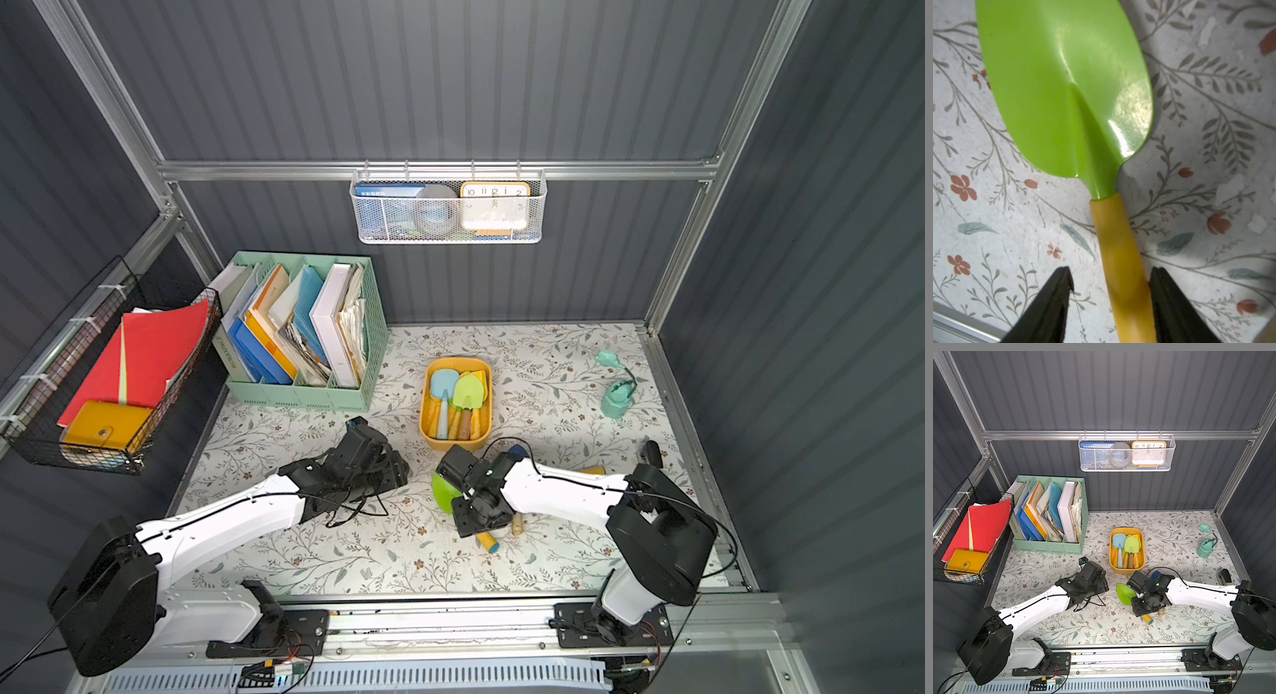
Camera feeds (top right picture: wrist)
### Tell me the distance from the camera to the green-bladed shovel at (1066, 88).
Roughly 9.3 centimeters.

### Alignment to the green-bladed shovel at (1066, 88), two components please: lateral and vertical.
2.3 centimeters left, then 7.8 centimeters up.

